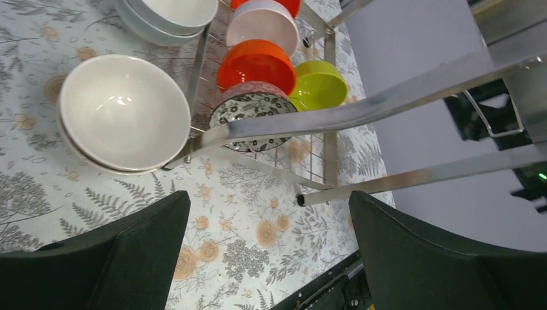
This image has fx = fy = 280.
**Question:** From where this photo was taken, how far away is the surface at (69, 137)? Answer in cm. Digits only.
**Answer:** 23

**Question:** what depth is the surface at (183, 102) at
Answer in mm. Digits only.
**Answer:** 301

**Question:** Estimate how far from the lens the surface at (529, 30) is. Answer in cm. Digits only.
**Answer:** 15

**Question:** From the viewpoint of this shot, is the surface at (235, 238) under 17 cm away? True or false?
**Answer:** False

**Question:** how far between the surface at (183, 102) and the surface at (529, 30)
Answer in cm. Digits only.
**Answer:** 28

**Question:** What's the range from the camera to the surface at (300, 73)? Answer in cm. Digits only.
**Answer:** 45

